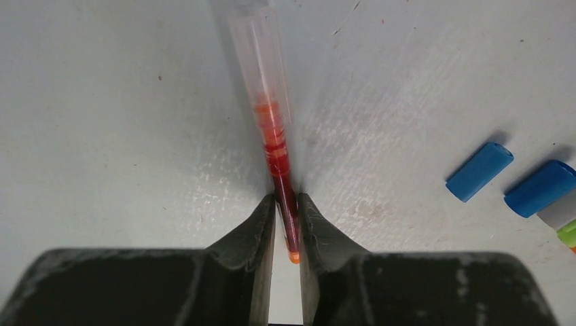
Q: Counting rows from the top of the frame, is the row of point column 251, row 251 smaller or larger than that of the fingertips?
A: The row number is larger for point column 251, row 251.
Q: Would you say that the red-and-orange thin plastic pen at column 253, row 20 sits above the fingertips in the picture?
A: Yes.
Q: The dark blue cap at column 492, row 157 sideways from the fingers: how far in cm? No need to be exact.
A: Right 10 centimeters.
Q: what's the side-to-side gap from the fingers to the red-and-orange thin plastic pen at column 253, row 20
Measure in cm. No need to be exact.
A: Left 1 centimeter.
